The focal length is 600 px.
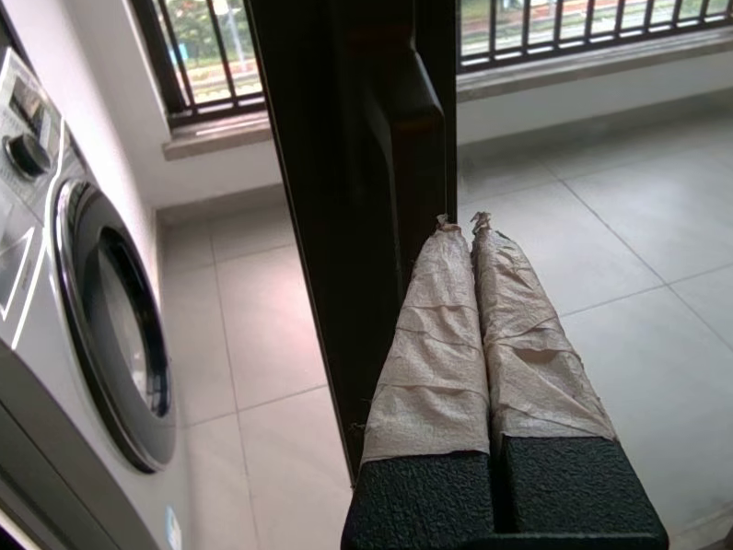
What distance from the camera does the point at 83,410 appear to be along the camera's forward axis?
2.592 ft

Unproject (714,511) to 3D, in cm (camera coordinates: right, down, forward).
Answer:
(79.5, 54.2, 128.7)

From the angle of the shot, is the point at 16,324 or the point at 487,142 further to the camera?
the point at 487,142

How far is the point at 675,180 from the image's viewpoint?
218.2 cm

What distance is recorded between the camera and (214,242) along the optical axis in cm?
208.5

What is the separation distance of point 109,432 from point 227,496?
0.623m

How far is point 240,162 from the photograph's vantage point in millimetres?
2152

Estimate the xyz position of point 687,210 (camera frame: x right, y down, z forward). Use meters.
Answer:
(1.157, -0.233, 2.053)

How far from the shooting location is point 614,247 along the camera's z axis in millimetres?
1954

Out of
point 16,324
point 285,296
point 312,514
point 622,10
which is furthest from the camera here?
point 622,10

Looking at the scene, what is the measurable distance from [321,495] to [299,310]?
61.4 cm

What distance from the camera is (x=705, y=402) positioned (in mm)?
1493

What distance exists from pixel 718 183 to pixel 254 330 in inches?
69.86

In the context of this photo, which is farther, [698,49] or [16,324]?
[698,49]

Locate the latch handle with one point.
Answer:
(410,115)

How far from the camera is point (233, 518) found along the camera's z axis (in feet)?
4.462

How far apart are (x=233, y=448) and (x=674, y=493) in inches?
41.88

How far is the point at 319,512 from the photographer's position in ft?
4.456
